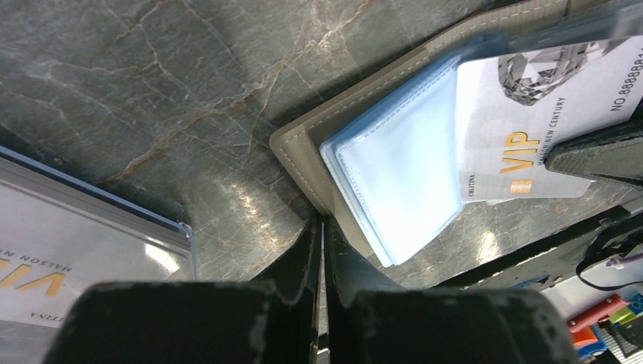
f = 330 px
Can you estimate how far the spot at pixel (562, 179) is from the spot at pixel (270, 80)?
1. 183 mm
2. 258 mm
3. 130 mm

3. 130 mm

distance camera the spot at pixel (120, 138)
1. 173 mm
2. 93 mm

2. 93 mm

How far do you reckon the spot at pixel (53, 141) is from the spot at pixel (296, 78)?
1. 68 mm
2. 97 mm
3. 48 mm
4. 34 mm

1. 68 mm

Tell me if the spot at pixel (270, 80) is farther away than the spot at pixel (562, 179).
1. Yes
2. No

2. No

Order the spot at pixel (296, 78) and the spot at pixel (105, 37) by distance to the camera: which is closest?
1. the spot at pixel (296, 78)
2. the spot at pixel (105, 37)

2. the spot at pixel (105, 37)

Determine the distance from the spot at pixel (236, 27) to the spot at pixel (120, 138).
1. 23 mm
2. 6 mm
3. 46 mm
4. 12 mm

3. 46 mm

